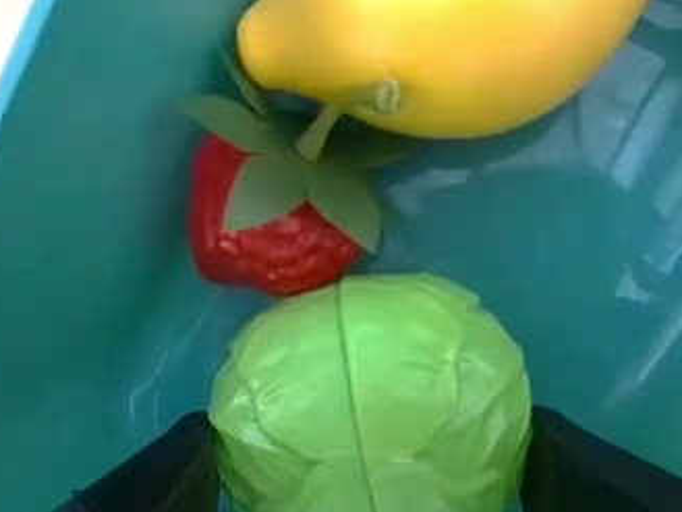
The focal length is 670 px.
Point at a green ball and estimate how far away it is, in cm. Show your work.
Position in the image: (372, 386)
Edge pixels: (221, 435), (527, 424)
Size in pixels = √((527 - 221)² + (435 - 424)²) = 306 px
Physical size ≈ 4.2 cm
Depth = focal length × physical size / size in pixels = 670 × 4.2 / 306 = 9.2 cm
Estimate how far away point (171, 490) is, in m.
0.076
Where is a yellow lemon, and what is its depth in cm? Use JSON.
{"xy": [473, 32], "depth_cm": 8.3}
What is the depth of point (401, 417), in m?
0.085
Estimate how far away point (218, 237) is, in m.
0.112
